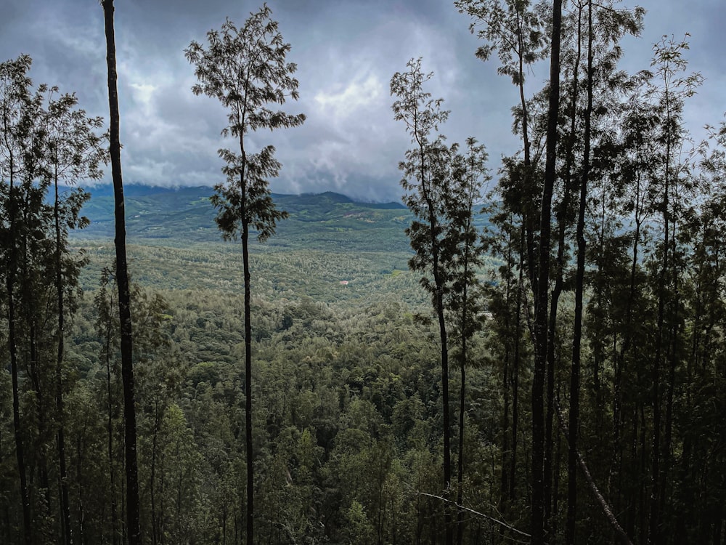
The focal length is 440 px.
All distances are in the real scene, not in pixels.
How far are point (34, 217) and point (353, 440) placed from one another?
44.4 m

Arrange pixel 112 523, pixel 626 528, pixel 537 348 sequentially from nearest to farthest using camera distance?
pixel 537 348 → pixel 626 528 → pixel 112 523

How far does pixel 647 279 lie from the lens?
513 inches

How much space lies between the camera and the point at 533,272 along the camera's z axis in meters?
9.59

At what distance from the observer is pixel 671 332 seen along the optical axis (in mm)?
13320

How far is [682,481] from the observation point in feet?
39.3

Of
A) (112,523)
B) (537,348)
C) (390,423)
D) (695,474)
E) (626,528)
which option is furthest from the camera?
(390,423)

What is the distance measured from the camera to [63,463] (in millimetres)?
13727

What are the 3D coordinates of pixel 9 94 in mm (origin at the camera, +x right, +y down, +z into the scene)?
(-9241, -4644, 11391)

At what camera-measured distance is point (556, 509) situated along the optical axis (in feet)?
49.1

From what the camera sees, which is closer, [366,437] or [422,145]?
[422,145]

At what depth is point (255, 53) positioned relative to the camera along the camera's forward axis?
11000 mm

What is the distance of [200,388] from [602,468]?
221 feet

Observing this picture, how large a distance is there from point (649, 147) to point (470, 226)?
16.3ft

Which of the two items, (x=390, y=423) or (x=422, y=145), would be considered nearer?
(x=422, y=145)

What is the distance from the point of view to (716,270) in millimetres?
12008

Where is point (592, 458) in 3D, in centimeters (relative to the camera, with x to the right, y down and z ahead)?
(754, 611, 1434)

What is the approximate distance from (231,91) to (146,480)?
24.3m

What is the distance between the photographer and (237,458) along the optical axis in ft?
138

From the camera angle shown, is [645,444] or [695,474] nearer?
[695,474]

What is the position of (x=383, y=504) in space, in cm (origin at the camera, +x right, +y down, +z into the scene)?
(143, 1598, 3000)

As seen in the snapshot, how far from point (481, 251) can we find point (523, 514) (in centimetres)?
803

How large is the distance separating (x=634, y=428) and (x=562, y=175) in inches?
378
